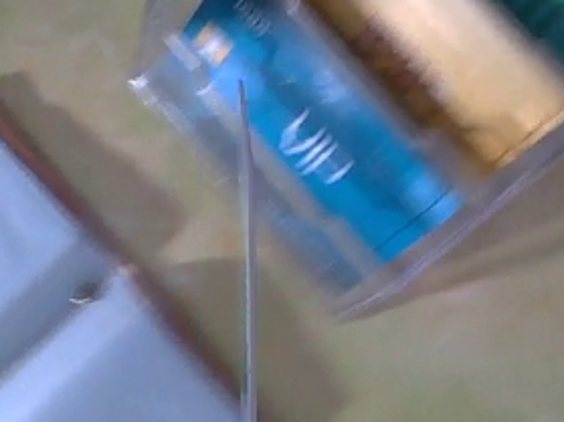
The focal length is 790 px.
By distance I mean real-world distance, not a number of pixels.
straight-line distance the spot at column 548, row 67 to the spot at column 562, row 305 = 8.6cm
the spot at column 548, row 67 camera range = 19.7cm
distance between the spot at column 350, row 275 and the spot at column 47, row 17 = 13.2cm
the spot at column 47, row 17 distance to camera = 25.8cm
